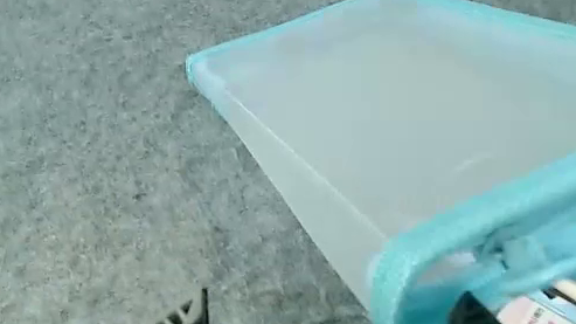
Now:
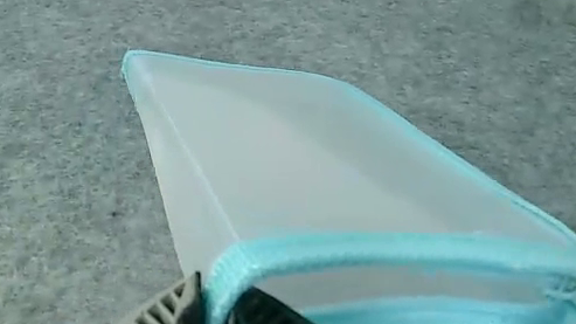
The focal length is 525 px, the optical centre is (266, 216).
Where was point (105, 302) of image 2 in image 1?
[152, 276]
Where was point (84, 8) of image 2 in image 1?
[54, 7]
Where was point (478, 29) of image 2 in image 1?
out of view
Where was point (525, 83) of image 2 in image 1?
out of view
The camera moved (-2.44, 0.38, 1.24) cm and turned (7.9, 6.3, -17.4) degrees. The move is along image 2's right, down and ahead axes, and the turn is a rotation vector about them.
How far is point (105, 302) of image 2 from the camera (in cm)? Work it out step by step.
Same point in image 1: (152, 276)
Lens distortion: small
With the camera's turn undone = (152, 276) rotated by (-7.9, -6.3, 17.4) degrees = (63, 305)
Shift in x = 63 - 105 = -42 px
Pixels from centre = 63 - 266 = -203 px
Depth = (focal length · move right - pixels from centre · move ahead) / shift = (525 · (-2.44) - (-203) · 1.24) / (-42) = (-1281 - (-251.72)) / (-42) = -1029.28 / (-42) = 24.5 cm
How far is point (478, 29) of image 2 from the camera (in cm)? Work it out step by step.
Same point in image 1: out of view, so can't triangulate
Depth by eye ≈ 40.2 cm
